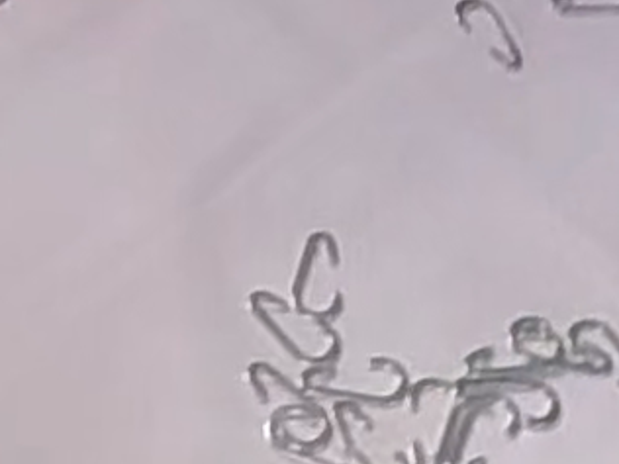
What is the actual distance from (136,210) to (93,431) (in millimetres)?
87

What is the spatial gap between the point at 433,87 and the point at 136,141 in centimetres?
12.6

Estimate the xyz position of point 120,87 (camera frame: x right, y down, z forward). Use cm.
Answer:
(-7.2, -5.5, 50.7)

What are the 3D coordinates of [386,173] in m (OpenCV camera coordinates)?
(0.029, -0.022, 0.511)

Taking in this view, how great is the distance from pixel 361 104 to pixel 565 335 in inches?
4.76

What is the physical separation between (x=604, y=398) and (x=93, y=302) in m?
0.179

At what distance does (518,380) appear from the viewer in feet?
1.522

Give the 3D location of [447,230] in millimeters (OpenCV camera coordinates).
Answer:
(50, -1, 499)

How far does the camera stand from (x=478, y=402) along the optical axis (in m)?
0.456

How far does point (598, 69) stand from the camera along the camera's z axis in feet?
1.818

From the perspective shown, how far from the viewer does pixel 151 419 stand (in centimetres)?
43.5

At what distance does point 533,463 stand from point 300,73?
17.7 centimetres

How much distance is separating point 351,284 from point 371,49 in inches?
4.42

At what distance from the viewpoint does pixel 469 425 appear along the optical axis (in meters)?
0.451

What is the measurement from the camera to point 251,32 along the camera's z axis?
53.4 cm

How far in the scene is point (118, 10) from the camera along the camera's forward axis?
52.9 centimetres

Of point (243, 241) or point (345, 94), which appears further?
point (345, 94)

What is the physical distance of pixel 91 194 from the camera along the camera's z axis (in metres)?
0.475

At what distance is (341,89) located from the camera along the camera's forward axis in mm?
528
